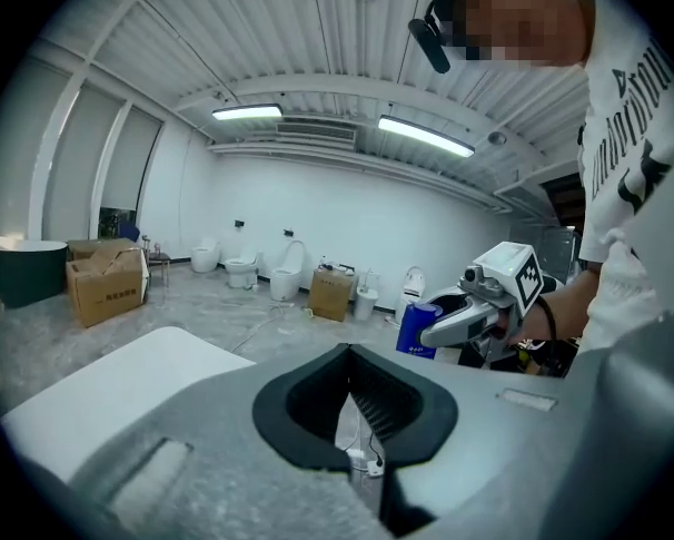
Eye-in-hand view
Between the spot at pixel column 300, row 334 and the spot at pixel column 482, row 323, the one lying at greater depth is the spot at pixel column 300, row 334.
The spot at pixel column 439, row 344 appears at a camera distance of 0.17 m.
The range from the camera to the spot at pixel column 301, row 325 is 2.11 m.
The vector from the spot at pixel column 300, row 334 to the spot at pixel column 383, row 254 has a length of 2.04 m.
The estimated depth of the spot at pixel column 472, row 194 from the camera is 2.37 m.
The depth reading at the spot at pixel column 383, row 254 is 3.08 m.
